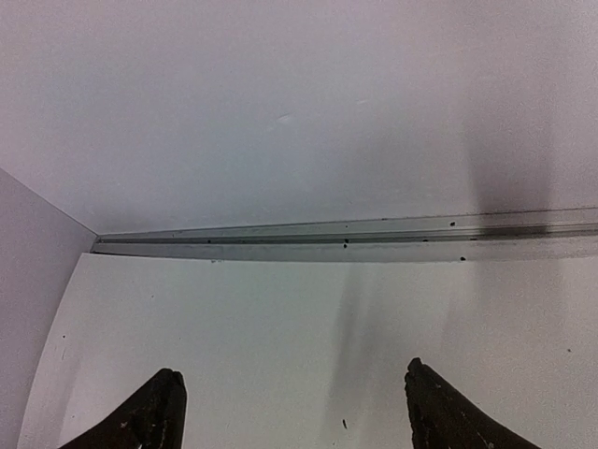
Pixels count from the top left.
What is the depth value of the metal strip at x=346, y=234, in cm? 23.4 cm
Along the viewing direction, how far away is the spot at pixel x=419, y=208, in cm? 20.2 cm
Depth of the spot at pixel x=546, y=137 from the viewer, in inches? 4.6 in
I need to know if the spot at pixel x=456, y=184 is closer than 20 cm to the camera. yes
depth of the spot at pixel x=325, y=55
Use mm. 129 mm
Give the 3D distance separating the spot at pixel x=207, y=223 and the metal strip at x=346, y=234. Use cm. 17.2 cm
